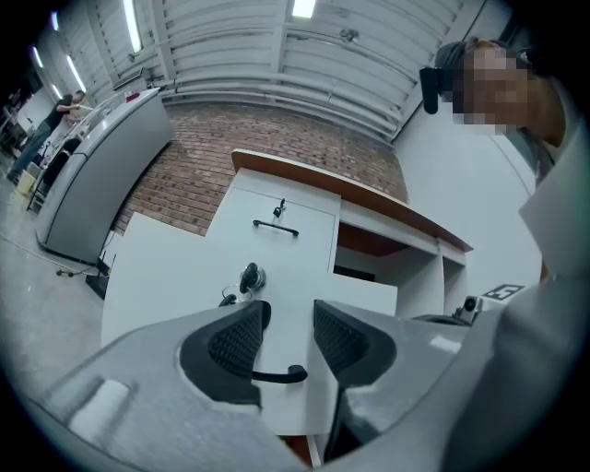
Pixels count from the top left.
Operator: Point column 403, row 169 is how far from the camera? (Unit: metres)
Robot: Roughly 1.45 metres
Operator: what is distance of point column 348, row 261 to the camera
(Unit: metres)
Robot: Roughly 0.79 metres
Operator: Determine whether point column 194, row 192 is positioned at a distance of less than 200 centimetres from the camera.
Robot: Yes
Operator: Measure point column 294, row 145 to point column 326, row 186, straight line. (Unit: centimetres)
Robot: Roughly 114 centimetres
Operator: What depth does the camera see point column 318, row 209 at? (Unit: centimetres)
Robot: Roughly 38 centimetres
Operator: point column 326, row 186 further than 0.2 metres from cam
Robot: Yes
